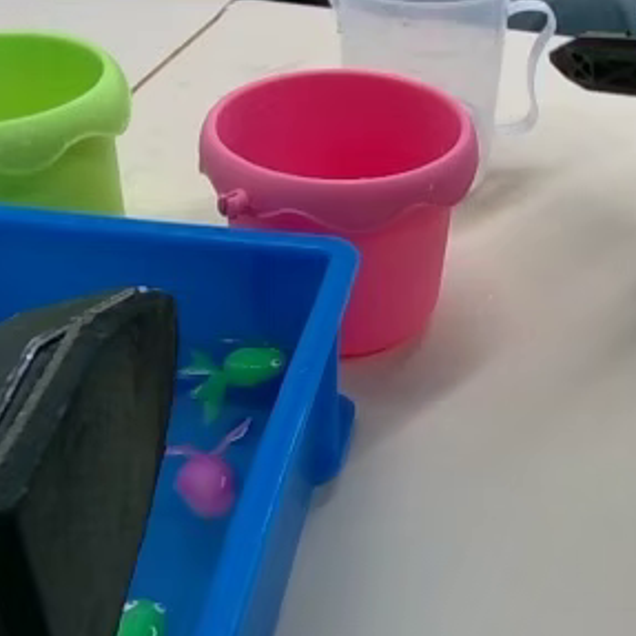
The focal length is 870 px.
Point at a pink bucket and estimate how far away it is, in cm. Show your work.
Pixel: (364, 156)
Edge pixels: (269, 78), (440, 273)
Span in pixels = √((440 − 269)² + (273 − 78)²) = 259 px
Physical span ≈ 11.2 cm
Distance from the camera = focal length × physical span ÷ span in pixels = 870 × 11.2 ÷ 259 = 37.6 cm
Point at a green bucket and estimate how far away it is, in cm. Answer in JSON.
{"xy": [18, 149], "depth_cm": 32.9}
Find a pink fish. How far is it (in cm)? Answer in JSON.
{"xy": [207, 477], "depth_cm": 28.5}
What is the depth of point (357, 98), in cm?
37.7
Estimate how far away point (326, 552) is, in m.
0.282
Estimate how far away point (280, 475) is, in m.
0.212
